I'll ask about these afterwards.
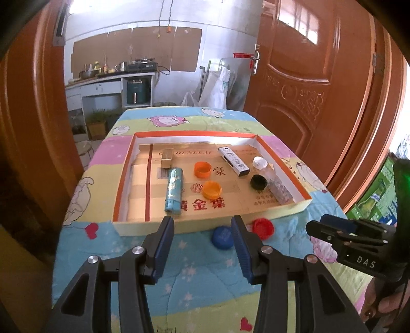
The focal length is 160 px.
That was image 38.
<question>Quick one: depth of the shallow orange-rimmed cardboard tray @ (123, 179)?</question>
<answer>213 millimetres.</answer>
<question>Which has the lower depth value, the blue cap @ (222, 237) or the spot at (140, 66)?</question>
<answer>The blue cap @ (222, 237).</answer>
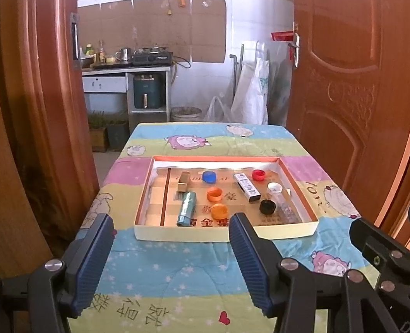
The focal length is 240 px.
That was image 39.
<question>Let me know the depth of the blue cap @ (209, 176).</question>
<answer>502 millimetres.</answer>
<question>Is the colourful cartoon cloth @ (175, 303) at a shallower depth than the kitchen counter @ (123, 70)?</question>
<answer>Yes.</answer>
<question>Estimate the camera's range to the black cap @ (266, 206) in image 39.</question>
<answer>419 millimetres.</answer>
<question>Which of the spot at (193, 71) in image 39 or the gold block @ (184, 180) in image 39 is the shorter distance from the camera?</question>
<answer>The gold block @ (184, 180) in image 39.</answer>
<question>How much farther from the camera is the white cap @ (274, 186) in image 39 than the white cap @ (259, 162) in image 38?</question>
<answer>164 millimetres.</answer>
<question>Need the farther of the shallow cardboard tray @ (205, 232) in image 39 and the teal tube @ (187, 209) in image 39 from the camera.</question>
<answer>The teal tube.</answer>
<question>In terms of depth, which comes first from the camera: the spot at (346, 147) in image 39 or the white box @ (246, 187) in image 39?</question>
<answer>The white box @ (246, 187) in image 39.</answer>
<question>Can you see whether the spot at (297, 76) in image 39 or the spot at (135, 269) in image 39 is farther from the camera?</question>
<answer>The spot at (297, 76) in image 39.</answer>
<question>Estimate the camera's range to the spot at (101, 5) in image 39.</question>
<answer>1770 millimetres.</answer>
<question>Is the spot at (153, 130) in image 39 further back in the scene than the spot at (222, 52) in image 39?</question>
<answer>No.</answer>
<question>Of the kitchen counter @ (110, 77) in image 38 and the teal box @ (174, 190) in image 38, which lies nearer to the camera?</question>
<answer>The teal box.</answer>
